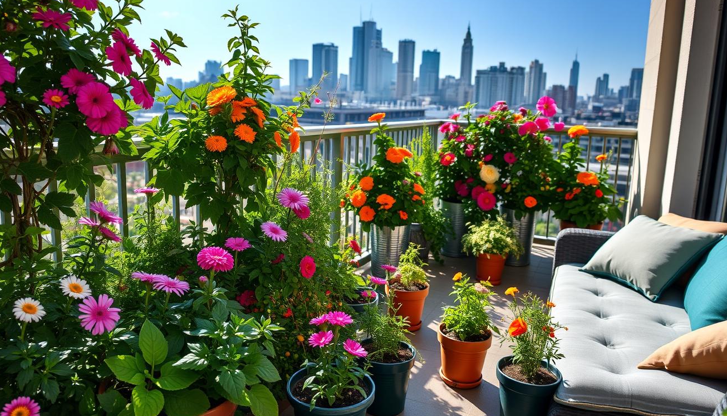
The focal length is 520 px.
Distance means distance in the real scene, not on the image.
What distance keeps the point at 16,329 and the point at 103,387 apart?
267 mm

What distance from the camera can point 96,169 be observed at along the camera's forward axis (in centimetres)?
214

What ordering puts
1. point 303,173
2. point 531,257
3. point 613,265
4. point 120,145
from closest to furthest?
point 120,145 → point 303,173 → point 613,265 → point 531,257

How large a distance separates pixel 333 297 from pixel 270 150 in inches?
26.9

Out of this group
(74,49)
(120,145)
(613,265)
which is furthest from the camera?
(613,265)

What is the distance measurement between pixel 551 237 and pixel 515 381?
327 centimetres

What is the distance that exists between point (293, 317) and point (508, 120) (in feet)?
9.34

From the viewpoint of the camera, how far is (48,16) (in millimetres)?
1299

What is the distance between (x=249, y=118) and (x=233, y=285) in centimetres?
63

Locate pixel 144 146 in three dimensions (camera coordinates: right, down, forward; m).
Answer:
(-0.84, -0.24, 2.00)

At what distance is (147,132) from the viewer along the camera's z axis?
6.47 feet

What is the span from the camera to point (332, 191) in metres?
2.44

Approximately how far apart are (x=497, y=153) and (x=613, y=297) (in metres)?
1.90

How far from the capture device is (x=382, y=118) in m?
3.69

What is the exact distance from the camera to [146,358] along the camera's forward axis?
1362 millimetres

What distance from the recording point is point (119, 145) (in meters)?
1.61

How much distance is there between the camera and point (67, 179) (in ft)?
4.81

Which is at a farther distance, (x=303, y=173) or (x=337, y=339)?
(x=303, y=173)

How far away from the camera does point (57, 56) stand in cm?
140

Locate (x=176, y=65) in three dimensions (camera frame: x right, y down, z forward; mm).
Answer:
(-570, -434, 1595)

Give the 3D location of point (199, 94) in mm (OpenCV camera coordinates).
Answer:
(-641, -444, 2040)

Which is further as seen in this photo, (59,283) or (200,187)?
(200,187)

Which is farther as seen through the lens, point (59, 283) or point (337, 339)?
point (337, 339)
